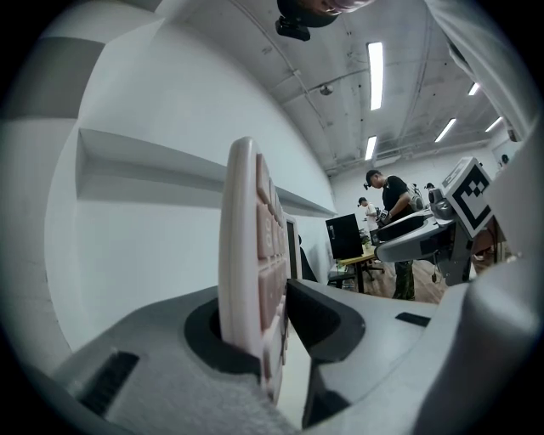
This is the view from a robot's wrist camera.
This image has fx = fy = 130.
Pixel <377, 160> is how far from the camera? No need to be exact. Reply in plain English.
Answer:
Roughly 3.7 meters from the viewpoint.
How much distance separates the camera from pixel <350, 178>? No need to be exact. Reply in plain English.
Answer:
Maybe 4.4 meters.
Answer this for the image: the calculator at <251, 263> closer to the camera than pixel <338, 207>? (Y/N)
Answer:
Y
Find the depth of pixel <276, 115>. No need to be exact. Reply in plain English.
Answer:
Depth: 1.4 meters.
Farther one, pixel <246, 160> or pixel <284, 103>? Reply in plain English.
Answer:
Pixel <284, 103> is further.
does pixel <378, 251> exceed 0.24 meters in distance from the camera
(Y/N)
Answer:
N
